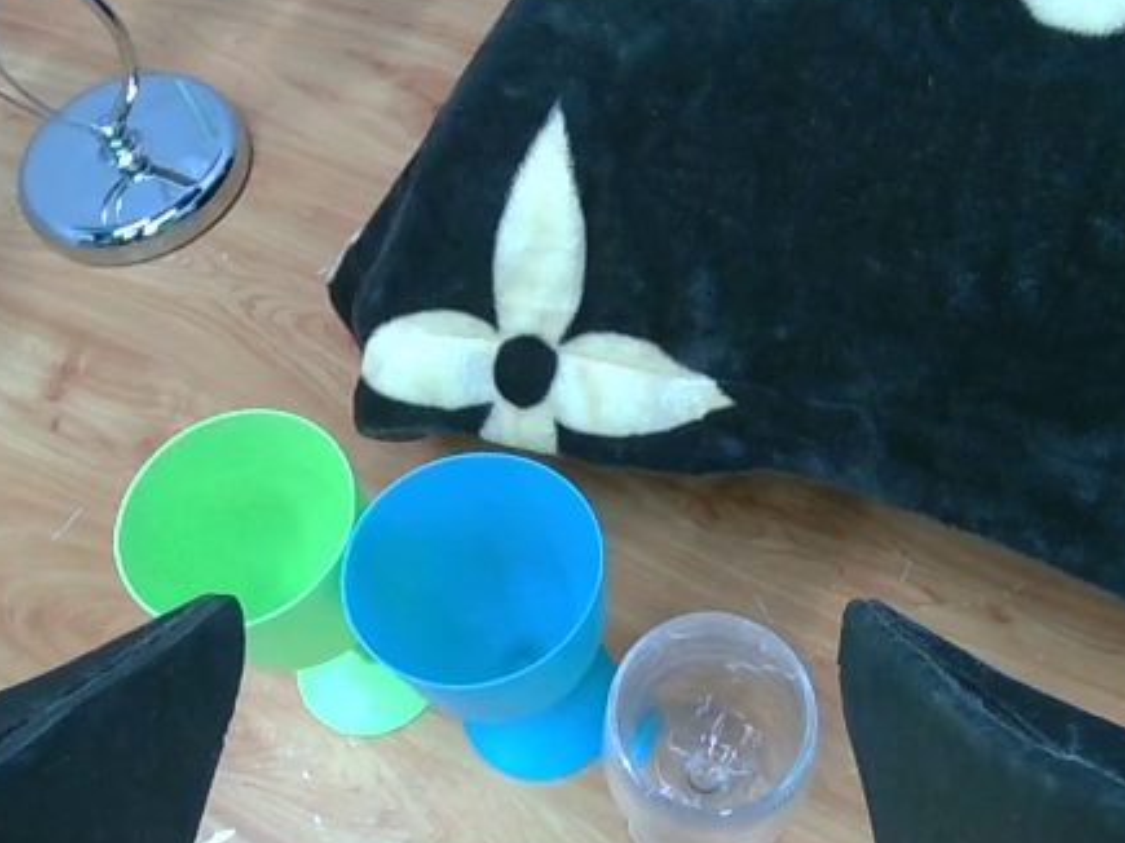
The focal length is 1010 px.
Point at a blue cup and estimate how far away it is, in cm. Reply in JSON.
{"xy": [474, 562], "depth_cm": 38.3}
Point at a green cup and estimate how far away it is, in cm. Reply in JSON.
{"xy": [244, 505], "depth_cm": 38.5}
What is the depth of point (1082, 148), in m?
0.300
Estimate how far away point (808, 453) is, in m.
0.370
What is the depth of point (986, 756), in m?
0.096
